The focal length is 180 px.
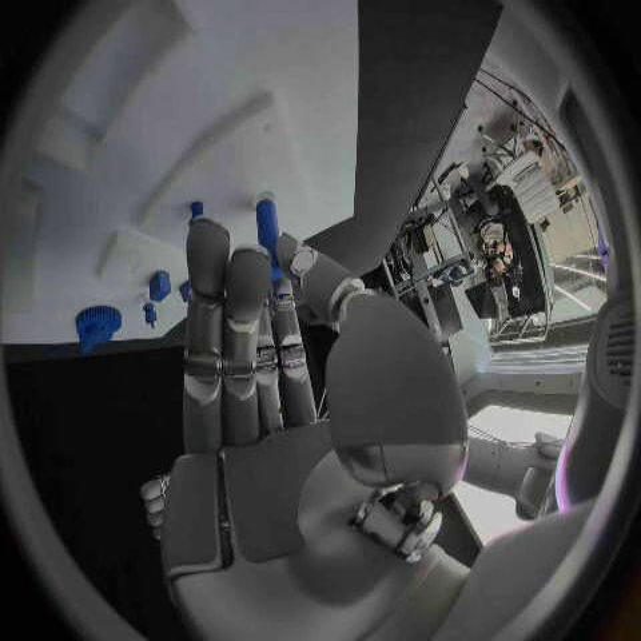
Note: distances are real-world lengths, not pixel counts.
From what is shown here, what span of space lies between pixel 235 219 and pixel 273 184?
39 mm

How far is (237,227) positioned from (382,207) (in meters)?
0.20

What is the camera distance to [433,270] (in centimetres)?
103.5

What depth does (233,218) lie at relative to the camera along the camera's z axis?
0.421 ft

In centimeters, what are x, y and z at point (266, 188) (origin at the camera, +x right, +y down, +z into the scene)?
(-3.7, -7.9, 12.0)

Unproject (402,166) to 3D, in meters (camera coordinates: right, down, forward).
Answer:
(0.096, -0.134, 0.156)

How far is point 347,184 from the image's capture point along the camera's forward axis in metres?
0.16

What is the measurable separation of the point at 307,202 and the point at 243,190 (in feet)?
0.22

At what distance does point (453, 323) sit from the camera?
1061 mm

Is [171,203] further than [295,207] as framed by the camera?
No

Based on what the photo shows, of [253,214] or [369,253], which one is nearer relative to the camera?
[253,214]

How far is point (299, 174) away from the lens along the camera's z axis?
123 mm

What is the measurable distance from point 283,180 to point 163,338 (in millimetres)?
361

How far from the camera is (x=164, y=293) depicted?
131 millimetres

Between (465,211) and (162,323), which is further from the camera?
(465,211)

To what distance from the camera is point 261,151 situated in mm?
90

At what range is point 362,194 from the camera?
186 mm
